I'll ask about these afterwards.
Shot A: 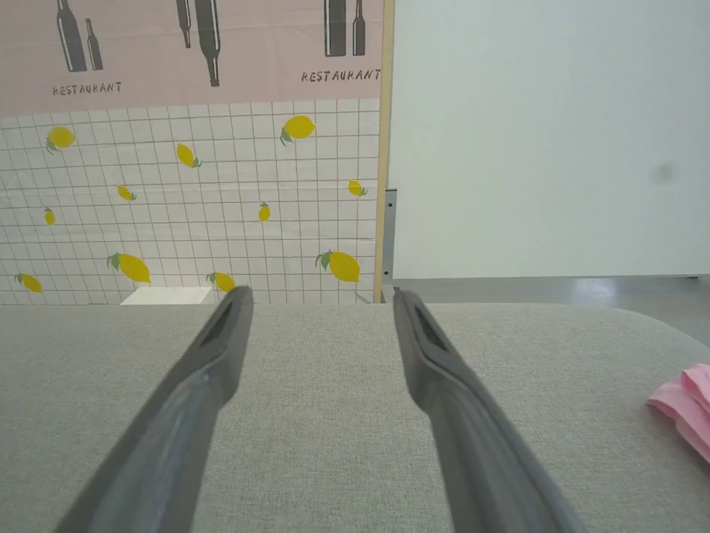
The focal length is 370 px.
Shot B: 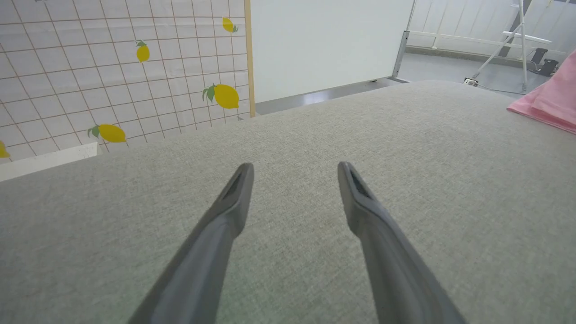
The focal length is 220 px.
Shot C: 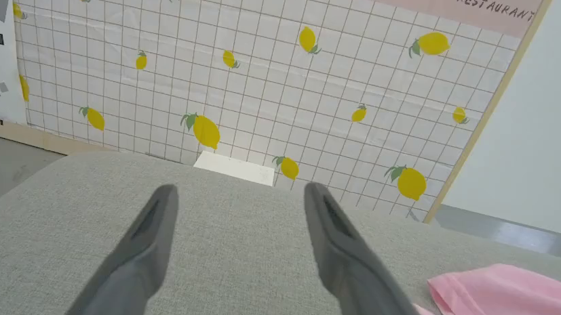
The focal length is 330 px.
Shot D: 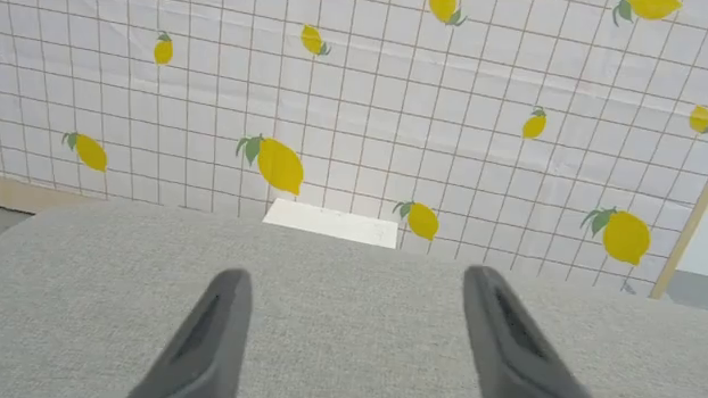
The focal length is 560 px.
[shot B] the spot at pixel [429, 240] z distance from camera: 0.121 metres
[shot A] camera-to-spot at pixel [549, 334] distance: 0.424 metres
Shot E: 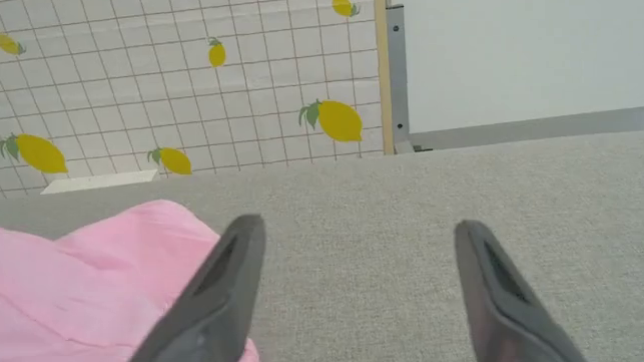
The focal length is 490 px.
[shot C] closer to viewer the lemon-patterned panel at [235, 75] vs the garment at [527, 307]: The garment
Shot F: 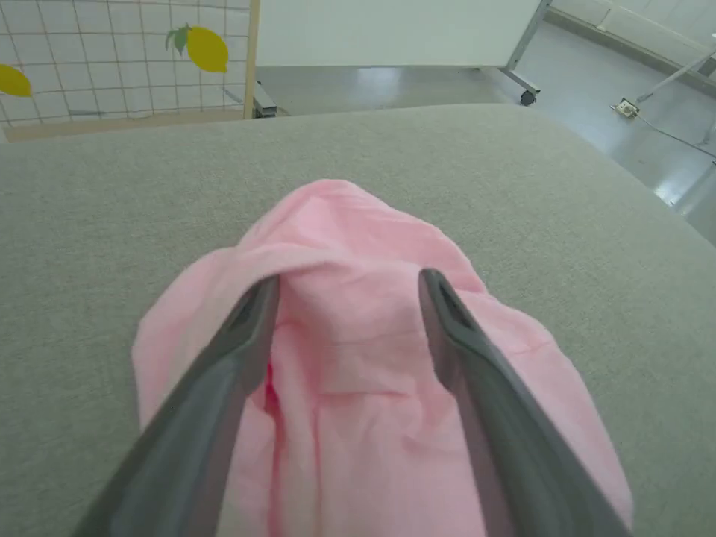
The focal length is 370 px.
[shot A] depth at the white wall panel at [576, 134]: 1.036 metres
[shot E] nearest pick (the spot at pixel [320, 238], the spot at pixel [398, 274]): The spot at pixel [398, 274]
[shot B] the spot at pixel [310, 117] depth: 0.268 metres
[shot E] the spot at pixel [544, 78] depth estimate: 1.079 metres
